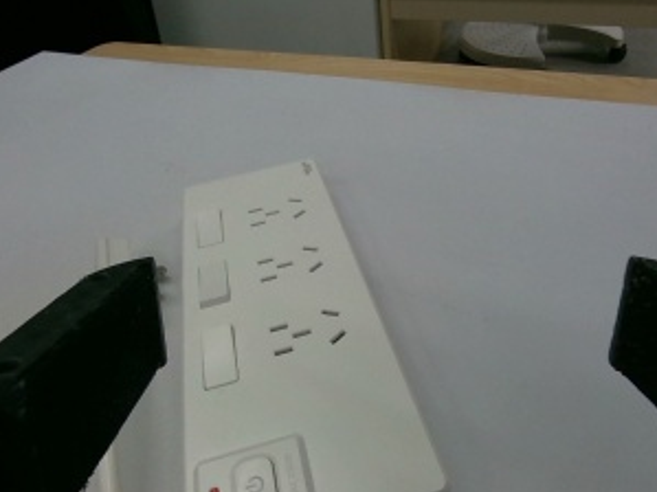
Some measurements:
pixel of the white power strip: (x=295, y=341)
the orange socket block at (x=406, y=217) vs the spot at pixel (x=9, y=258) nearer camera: No orange socket block in view
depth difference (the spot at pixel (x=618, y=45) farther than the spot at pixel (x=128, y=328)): 1633 millimetres
